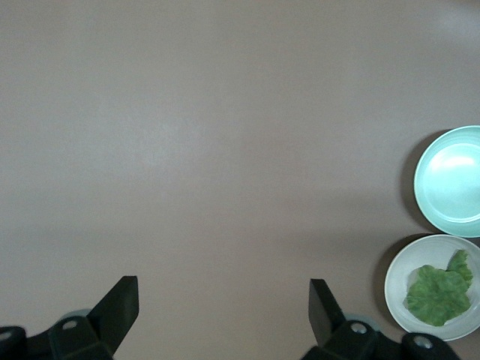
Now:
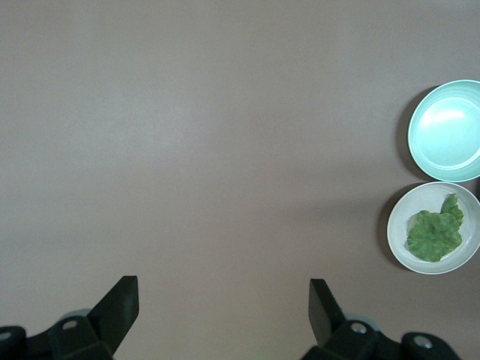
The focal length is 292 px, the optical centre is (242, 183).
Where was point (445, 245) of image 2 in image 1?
[451, 308]
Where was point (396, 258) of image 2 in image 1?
[392, 317]
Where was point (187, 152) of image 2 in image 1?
[170, 174]
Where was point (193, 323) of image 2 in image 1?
out of view
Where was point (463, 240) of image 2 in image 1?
[471, 305]
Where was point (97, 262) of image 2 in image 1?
[56, 286]
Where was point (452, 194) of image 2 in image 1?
[461, 250]
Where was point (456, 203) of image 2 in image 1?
[465, 261]
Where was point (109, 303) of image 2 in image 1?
on the gripper
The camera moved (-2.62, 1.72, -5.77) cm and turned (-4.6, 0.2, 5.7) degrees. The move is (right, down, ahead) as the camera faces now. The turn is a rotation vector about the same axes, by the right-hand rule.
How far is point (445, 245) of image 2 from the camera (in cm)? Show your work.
Match in image 1: (451, 308)
Lens distortion: small
With the camera's turn undone = (451, 308) rotated by (4.6, -0.2, -5.7) degrees = (454, 261)
Parallax in y = 261 - 245 = 16 px
Pixels from centre = 261 - 183 = 78 px
Depth = (focal length * move down - pixels from centre * move ahead) / parallax = (292 * 1.72 - 78 * (-5.77)) / 16 = (502.24 - (-450.06)) / 16 = 952.3 / 16 = 59.5 cm
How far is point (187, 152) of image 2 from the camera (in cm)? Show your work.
Match in image 1: (170, 174)
Lens distortion: small
With the camera's turn undone = (170, 174) rotated by (4.6, -0.2, -5.7) degrees = (167, 158)
Parallax in x = 167 - 187 = -20 px
Pixels from centre = 167 - 242 = -75 px
Depth = (focal length * move right - pixels from centre * move ahead) / parallax = (292 * (-2.62) - (-75) * (-5.77)) / (-20) = (-765.04 - 432.75) / (-20) = -1197.79 / (-20) = 59.9 cm
